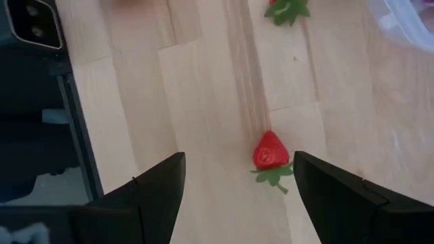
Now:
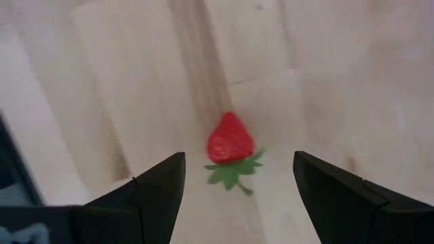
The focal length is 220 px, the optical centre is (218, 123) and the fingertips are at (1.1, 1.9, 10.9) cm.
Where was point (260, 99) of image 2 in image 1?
[292, 122]
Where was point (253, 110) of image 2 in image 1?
[287, 130]
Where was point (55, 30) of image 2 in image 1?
[143, 64]
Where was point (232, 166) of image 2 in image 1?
[274, 170]
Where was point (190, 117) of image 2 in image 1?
[238, 133]
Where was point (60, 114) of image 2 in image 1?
[133, 123]
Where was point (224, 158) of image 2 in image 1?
[269, 163]
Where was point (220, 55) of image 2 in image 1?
[264, 89]
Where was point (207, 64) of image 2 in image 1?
[255, 96]
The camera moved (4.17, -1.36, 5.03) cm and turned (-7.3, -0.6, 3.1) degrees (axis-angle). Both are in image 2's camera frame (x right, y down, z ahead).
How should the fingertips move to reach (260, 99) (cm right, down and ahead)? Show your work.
Match in image 1: (292, 122)
Lens distortion: small
With the camera's turn undone = (292, 122) rotated by (7.3, 0.6, -3.1) degrees = (294, 90)
Disparity in x = 294 - 260 = 34 px
Pixels from centre = 294 - 218 = 76 px
Depth = (focal length × move right - pixels from centre × move ahead) / disparity = (220 × 4.17 - 76 × 5.03) / 34 = (917.4 - 382.28) / 34 = 535.12 / 34 = 15.7 cm
Right of the camera = (x - centre x) × depth / focal length = (260 - 218) × 15.7 / 220 = 3.0 cm
Down from the camera = (y - centre y) × depth / focal length = (99 - 123) × 15.7 / 220 = -1.7 cm
Offset = (right, down, depth) - fingertips = (3.0, -1.7, 15.7) - (1.1, 1.9, 10.9) = (1.9, -3.6, 4.8) cm
Is that point where the fingertips would close? no
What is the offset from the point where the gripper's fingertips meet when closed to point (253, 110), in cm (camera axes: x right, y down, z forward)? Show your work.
Match in image 1: (287, 130)
Lens distortion: small
With the camera's turn undone = (287, 130) rotated by (7.3, 0.6, -3.1) degrees = (289, 98)
Disparity in x = 289 - 253 = 36 px
Pixels from centre = 289 - 218 = 71 px
Depth = (focal length × move right - pixels from centre × move ahead) / disparity = (220 × 4.17 - 71 × 5.03) / 36 = (917.4 - 357.13) / 36 = 560.27 / 36 = 15.6 cm
Right of the camera = (x - centre x) × depth / focal length = (253 - 218) × 15.6 / 220 = 2.5 cm
Down from the camera = (y - centre y) × depth / focal length = (110 - 123) × 15.6 / 220 = -0.9 cm
Offset = (right, down, depth) - fingertips = (2.5, -0.9, 15.6) - (1.1, 1.9, 10.9) = (1.4, -2.8, 4.7) cm
Is that point where the fingertips would close? no
